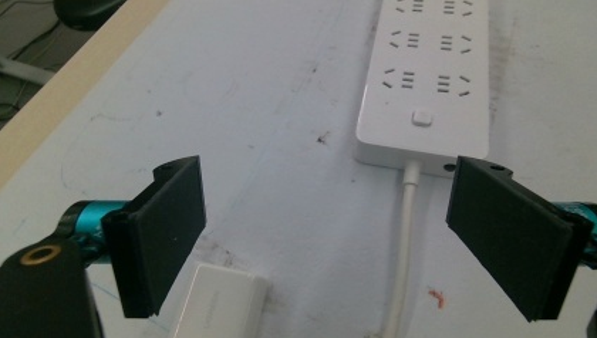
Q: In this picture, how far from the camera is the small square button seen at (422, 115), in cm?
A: 21.1 centimeters
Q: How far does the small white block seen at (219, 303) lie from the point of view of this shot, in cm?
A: 18.1 centimeters
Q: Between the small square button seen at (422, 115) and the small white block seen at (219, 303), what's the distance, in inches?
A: 7.0 inches
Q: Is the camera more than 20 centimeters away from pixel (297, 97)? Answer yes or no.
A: Yes
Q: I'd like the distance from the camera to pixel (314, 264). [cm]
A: 20.9 centimeters
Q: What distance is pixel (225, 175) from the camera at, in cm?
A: 24.9 centimeters
